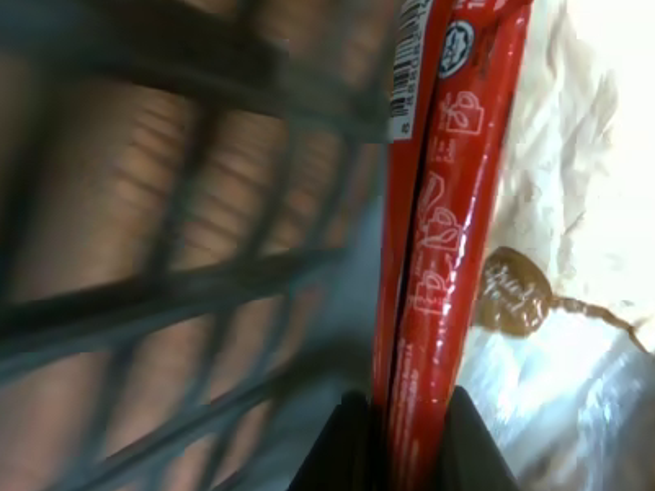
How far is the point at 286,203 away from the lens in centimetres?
10.3

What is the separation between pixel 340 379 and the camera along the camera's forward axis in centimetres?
15.9

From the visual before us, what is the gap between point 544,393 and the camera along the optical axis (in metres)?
0.11

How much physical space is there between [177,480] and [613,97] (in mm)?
123

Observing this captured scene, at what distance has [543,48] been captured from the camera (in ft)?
0.34

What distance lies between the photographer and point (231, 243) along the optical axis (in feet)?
0.31

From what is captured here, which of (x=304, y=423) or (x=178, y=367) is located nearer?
(x=178, y=367)

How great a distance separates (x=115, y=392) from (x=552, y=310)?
0.276ft

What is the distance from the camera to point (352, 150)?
11.3 cm

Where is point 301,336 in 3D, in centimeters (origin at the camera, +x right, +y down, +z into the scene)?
(-0.6, 2.3, 13.8)

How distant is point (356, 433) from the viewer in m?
0.07

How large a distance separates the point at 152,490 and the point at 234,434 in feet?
0.08

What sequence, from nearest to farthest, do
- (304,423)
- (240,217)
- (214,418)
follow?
(240,217)
(214,418)
(304,423)

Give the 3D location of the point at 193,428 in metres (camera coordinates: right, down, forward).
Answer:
(-0.027, 0.038, 0.115)

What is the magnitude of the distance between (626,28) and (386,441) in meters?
0.10

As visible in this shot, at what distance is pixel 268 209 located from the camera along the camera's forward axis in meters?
0.10

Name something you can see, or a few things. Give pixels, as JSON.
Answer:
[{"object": "red packet", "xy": [441, 180]}]

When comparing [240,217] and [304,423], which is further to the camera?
[304,423]
